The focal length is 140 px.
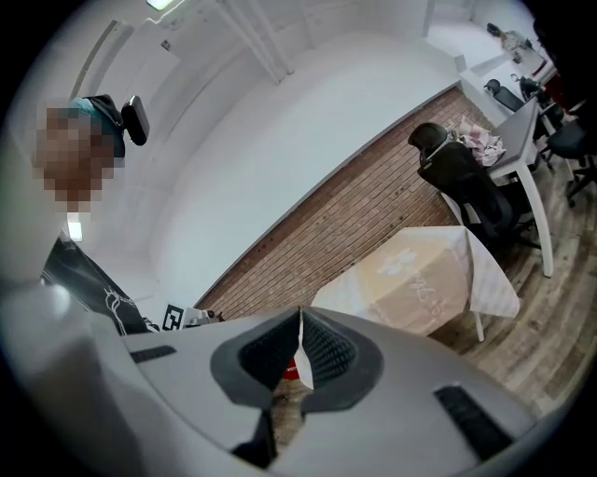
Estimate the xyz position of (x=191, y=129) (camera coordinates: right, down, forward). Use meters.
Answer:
(-1.401, -1.394, 1.253)

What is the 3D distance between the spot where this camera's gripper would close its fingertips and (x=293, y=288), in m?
1.303

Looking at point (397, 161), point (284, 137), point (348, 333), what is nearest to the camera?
point (348, 333)

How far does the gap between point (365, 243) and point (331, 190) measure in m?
0.544

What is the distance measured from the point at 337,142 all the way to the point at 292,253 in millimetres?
1070

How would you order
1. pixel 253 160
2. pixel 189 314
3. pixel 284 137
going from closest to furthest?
pixel 189 314 → pixel 284 137 → pixel 253 160

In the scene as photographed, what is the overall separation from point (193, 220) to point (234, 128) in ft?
4.109

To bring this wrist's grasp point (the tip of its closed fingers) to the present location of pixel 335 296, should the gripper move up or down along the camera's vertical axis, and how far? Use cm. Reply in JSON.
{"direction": "down", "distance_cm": 24.8}

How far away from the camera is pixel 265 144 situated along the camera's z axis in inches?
47.79

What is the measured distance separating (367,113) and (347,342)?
154.4 centimetres

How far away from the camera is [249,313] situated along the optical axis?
4.963 ft

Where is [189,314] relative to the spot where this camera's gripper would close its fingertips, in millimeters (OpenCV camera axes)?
(-198, 88, 93)

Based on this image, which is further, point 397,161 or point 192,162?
point 192,162

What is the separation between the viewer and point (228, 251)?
138.9 cm

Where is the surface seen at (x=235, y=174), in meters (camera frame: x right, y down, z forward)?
(-0.689, -0.663, 1.323)

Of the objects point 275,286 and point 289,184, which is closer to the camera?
point 289,184

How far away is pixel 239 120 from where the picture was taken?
130.8cm

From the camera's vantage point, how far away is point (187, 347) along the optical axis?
1.76 inches

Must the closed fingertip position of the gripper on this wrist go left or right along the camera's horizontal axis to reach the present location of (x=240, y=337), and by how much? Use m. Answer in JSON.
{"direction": "left", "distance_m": 0.025}

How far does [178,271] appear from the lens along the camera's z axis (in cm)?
173.6

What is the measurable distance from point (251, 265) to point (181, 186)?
1.622 meters

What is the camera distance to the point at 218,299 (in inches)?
65.62

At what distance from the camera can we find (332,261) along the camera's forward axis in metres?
1.211

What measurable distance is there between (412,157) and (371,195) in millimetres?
546

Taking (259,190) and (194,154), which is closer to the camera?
(259,190)

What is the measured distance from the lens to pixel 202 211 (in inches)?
58.51

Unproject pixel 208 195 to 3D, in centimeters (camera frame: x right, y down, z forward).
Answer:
(-109.6, -50.5, 144.9)
